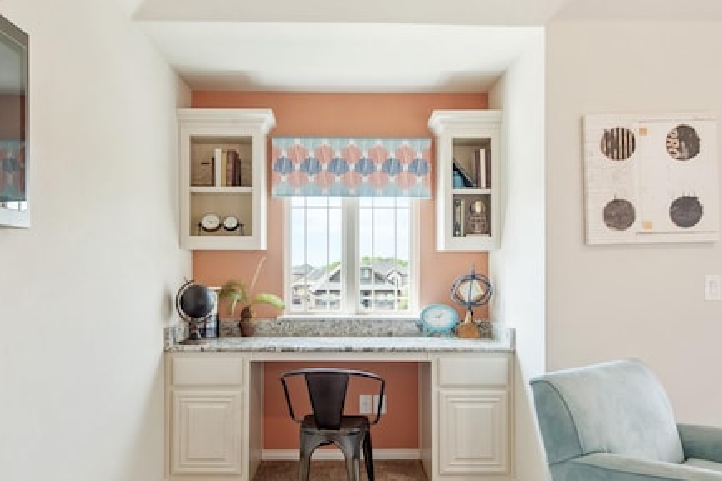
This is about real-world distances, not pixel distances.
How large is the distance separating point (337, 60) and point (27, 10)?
166 centimetres

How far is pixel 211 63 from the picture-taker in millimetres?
3035

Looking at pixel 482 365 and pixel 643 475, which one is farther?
pixel 482 365

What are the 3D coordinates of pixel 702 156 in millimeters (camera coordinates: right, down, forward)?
(1596, -389, 2526)

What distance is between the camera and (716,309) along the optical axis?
2.52 metres

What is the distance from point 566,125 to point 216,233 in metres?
2.11

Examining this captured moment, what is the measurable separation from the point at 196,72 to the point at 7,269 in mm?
1998

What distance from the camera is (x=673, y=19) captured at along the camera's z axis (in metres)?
2.55

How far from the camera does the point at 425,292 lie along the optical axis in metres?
3.59

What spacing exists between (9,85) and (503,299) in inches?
103

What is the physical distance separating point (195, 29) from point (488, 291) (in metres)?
2.24

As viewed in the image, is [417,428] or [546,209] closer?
[546,209]

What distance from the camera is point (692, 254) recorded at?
2521 mm

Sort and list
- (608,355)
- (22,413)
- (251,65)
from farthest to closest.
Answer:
(251,65) > (608,355) > (22,413)

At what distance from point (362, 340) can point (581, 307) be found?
127 cm

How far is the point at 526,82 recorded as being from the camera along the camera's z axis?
9.16ft

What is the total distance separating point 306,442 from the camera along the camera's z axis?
2.62m

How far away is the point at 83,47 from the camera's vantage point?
1976mm

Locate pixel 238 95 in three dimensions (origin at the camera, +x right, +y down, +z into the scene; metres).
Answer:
(-0.83, -0.97, 3.55)

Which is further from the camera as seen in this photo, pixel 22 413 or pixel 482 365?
pixel 482 365

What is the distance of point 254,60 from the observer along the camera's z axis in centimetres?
298

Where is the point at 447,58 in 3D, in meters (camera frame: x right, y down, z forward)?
(0.48, -1.01, 2.98)

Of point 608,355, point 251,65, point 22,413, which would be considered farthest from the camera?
point 251,65
